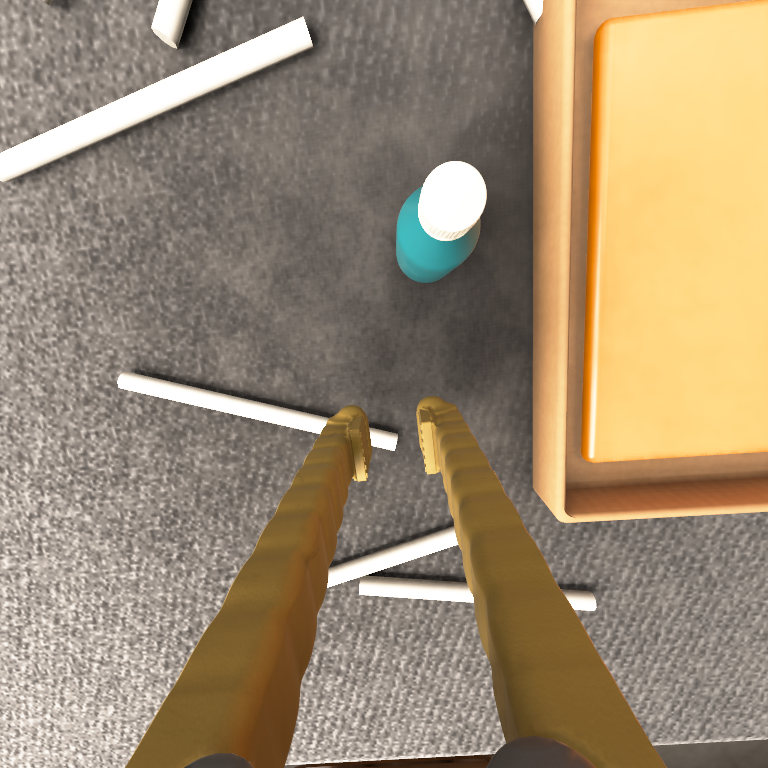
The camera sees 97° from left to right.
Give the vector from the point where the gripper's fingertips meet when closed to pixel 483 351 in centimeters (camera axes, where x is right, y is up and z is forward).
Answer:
(7.7, 6.0, 5.5)

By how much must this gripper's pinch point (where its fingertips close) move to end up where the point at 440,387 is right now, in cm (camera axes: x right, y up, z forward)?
(4.2, 3.0, 6.3)

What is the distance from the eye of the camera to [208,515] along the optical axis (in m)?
0.33

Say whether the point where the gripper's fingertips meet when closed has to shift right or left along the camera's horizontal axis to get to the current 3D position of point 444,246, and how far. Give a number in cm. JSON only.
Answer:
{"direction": "right", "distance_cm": 2.5}

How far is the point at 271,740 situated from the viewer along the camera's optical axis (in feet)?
0.22

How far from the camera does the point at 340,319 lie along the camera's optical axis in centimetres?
28.5

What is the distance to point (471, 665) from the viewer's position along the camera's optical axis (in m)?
0.35

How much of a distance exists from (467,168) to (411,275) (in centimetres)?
11.3

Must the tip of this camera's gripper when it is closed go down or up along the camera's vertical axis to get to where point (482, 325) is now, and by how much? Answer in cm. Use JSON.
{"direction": "up", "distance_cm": 8.1}

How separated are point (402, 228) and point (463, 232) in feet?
0.15

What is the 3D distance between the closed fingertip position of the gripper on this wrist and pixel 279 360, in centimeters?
12.7

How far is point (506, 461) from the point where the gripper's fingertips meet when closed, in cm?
13.3

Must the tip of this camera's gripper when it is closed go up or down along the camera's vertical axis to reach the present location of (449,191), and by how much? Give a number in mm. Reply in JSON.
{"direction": "up", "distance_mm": 114}

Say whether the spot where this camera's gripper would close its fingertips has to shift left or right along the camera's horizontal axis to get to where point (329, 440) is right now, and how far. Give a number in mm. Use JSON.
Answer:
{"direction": "left", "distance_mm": 37}

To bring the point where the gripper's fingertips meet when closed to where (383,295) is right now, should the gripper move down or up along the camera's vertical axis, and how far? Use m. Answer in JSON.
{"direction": "up", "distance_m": 0.105}

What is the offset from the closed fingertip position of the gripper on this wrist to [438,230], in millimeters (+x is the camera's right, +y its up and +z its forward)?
(17, 100, -82)

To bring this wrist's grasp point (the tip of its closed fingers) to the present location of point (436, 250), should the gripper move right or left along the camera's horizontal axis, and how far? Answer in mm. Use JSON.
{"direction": "right", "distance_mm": 21}

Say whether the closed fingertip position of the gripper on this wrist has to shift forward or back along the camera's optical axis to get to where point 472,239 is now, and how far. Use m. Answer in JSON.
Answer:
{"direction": "back", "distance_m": 0.046}

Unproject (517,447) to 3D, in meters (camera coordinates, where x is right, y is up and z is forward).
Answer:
(0.119, -0.056, 0.303)

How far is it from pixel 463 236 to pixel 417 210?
0.088ft
